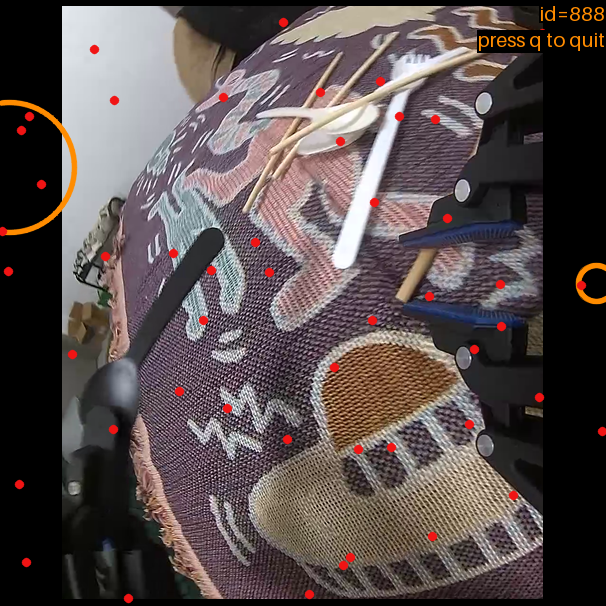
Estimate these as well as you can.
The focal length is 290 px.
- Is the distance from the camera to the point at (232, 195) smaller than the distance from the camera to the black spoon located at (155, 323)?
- no
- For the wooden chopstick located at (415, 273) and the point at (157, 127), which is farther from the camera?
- the point at (157, 127)
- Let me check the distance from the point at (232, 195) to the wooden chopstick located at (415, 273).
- about 16.9 centimeters
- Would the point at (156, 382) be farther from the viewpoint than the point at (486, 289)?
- yes
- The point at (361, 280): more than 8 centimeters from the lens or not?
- yes
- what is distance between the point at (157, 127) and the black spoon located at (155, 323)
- about 171.8 centimeters
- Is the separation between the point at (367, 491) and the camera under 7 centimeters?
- no
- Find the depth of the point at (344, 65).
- about 20.0 centimeters
